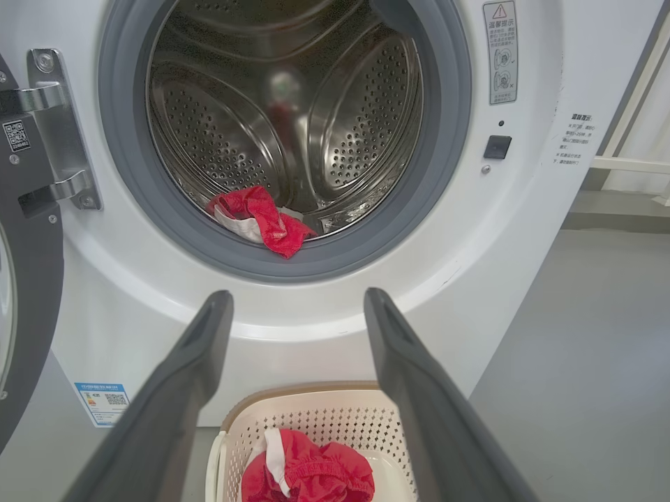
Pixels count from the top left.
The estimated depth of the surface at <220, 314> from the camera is 93 millimetres.
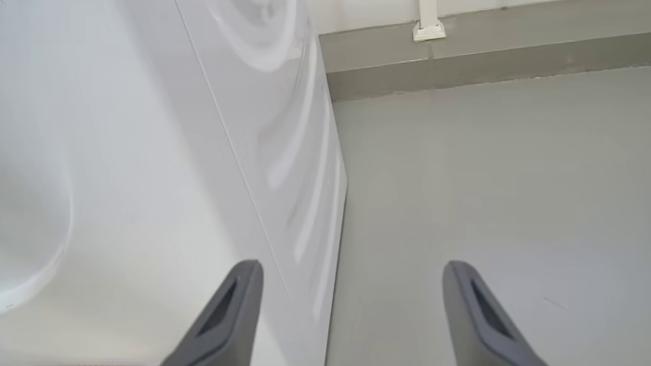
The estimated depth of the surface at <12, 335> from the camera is 424 millimetres.
